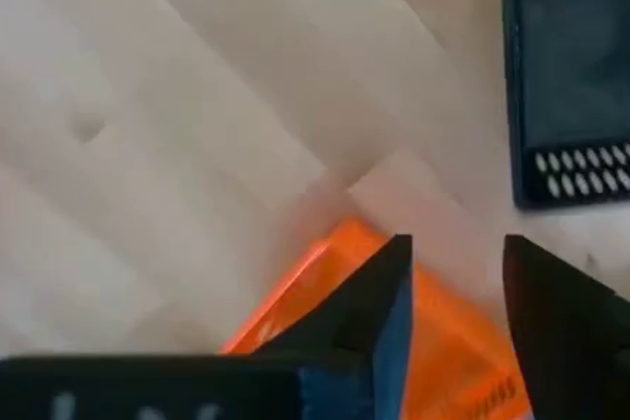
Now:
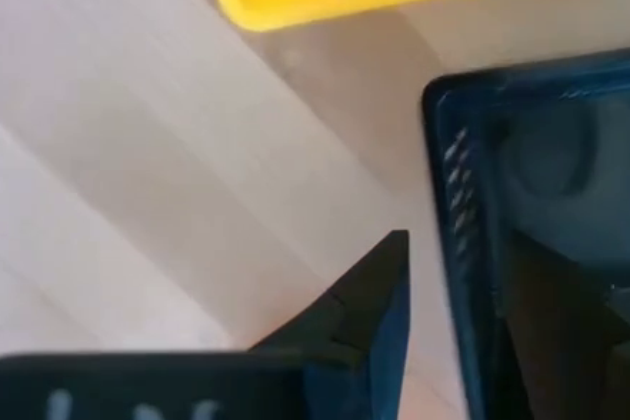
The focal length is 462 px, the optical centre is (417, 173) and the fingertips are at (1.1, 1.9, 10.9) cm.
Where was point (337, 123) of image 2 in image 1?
[417, 2]
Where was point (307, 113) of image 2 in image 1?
out of view
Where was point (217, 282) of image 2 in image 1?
[321, 129]
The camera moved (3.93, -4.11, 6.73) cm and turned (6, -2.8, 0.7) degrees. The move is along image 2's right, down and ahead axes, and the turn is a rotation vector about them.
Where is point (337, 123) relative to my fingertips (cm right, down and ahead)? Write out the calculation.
Match in image 1: (417, 2)
Lens distortion: small
Without the rotation = (417, 2) rotated by (-6, 2.8, -0.7) degrees = (438, 55)
Disparity in x = 438 − 337 = 101 px
Pixels from centre = 438 − 417 = 21 px
Depth = (focal length × move right − pixels from centre × move ahead) / disparity = (462 × 3.93 − 21 × 6.73) / 101 = (1815.66 − 141.33) / 101 = 1674.33 / 101 = 16.6 cm
Right of the camera = (x − centre x) × depth / focal length = (337 − 417) × 16.6 / 462 = -2.9 cm
Down from the camera = (y − centre y) × depth / focal length = (123 − 173) × 16.6 / 462 = -1.8 cm
From the fingertips = (right, down, depth) − fingertips = (-2.9, -1.8, 16.6) − (1.1, 1.9, 10.9) = (-4.0, -3.7, 5.7) cm
Between the fingers? no
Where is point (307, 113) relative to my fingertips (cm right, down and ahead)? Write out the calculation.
Match in image 1: out of view, so can't triangulate
Depth by eye ≈ 16.7 cm
Right of the camera = (x − centre x) × depth / focal length = (307 − 417) × 16.7 / 462 = -4.0 cm
Down from the camera = (y − centre y) × depth / focal length = (113 − 173) × 16.7 / 462 = -2.2 cm
From the fingertips = (right, down, depth) − fingertips = (-4.0, -2.2, 16.7) − (1.1, 1.9, 10.9) = (-5.1, -4.1, 5.8) cm
Between the fingers? no
